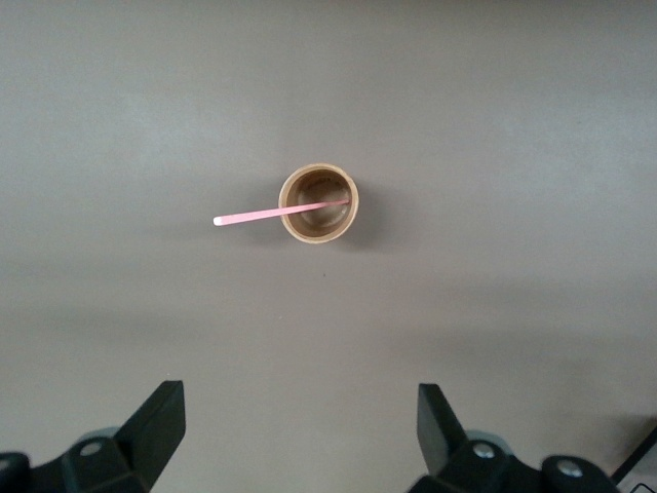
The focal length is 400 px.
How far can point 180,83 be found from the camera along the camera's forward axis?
0.519 meters

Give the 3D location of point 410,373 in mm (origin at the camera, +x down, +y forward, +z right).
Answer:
(178, 564, 112)

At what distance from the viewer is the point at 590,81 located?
50.3 cm

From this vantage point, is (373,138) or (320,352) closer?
(373,138)

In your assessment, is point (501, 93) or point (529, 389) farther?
point (529, 389)

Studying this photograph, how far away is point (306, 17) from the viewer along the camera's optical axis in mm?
503

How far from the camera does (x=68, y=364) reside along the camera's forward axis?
57.8cm

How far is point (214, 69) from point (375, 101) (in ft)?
0.703

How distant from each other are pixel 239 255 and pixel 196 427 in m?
0.270

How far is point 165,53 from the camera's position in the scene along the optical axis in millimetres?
514

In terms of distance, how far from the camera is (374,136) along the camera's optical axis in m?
0.521

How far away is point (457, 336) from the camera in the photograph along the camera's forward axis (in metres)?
0.554

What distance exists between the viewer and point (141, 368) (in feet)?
1.886

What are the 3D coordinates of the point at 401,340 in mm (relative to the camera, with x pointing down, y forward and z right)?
(130, 557, 99)

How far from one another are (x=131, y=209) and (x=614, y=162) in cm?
64.8

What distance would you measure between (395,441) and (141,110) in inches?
22.98

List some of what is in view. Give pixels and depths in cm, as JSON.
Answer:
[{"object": "chopstick", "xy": [277, 213], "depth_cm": 39.9}]

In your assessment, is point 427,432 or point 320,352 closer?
point 427,432
